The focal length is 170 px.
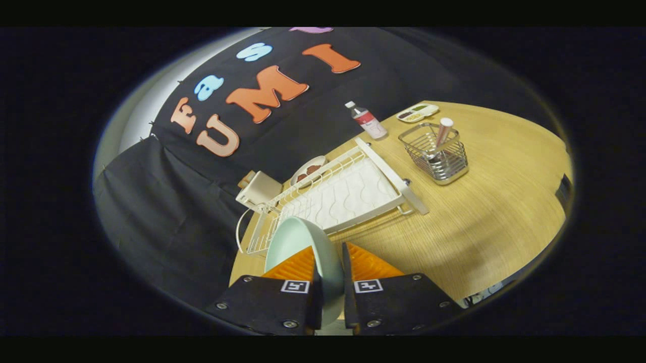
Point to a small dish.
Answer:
(308, 170)

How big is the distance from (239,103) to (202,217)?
82.0 cm

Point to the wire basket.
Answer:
(436, 151)

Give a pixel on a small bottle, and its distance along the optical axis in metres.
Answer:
[366,120], 0.474 metres

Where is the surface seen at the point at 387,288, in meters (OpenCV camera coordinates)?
(0.030, 0.057, 0.064)

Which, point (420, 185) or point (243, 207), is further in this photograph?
point (243, 207)

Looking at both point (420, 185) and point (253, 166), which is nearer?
point (420, 185)

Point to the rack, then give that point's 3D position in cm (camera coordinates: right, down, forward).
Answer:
(343, 194), at (3.9, 1.7, 39.8)

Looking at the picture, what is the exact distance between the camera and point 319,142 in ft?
2.58

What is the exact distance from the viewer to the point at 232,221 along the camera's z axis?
3.221ft

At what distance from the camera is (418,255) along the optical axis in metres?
0.20

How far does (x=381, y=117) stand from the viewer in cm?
67.9

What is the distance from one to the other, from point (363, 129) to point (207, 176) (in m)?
1.06

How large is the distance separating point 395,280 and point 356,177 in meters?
0.36

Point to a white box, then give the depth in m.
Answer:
(260, 191), 0.651 m

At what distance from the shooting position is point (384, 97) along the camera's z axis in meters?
0.61

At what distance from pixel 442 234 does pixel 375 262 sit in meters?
0.18

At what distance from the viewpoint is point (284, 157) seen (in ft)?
2.80

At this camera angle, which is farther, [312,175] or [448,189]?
[312,175]

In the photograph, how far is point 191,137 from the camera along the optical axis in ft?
2.49

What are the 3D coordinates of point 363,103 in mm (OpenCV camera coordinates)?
(164, -441, 643)

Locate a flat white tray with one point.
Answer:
(417, 112)

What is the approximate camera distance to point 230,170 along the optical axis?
923 mm
